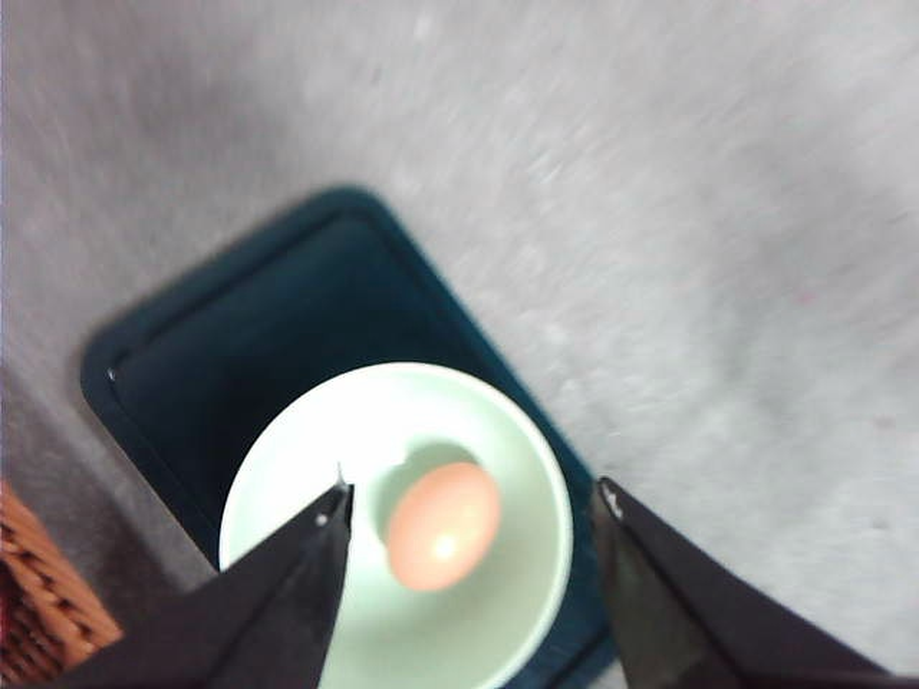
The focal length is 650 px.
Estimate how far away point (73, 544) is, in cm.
28.1
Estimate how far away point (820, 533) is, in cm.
36.1
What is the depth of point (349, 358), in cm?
32.1
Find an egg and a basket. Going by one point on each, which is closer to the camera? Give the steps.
Egg: pixel (441, 530), depth: about 30.4 cm
Basket: pixel (55, 623), depth: about 22.3 cm
Compare the depths: 22.3 < 30.4
Closer to the camera: basket
